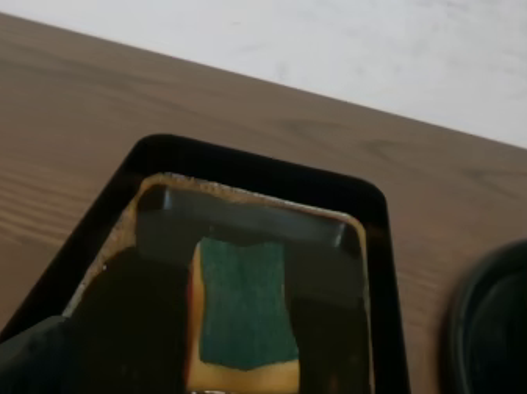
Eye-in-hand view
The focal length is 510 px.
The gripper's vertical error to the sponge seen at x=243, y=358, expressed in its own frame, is 12 cm down.
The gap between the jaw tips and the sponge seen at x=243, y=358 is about 17 cm.
